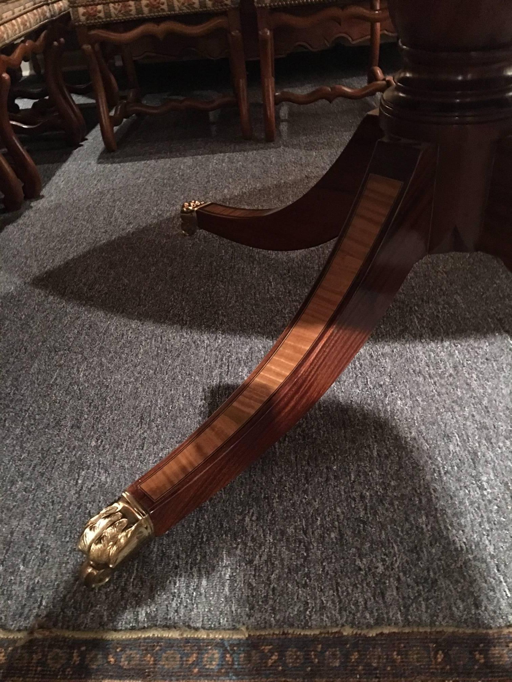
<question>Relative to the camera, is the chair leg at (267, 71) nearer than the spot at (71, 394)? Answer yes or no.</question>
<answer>No</answer>
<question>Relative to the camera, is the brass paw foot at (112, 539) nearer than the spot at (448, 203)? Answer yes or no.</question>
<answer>Yes</answer>
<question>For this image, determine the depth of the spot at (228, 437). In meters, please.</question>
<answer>0.846 meters</answer>
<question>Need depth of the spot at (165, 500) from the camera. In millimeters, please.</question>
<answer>798 millimeters</answer>
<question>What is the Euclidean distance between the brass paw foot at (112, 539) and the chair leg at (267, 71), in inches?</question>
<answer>59.1 inches</answer>
